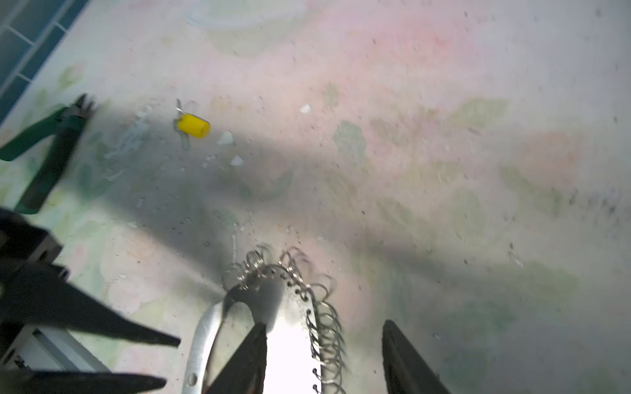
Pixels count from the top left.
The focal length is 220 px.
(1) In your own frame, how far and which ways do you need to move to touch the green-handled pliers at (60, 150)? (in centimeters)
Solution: 36.4 cm left, 1.3 cm up and 25.6 cm forward in the hand's frame.
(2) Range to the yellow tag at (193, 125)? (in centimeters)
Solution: I'd say 27.2 cm.
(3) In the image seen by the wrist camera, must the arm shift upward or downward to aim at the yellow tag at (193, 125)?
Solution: Up in the wrist-cam view.
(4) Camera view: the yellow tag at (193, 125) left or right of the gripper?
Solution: Easy: left.
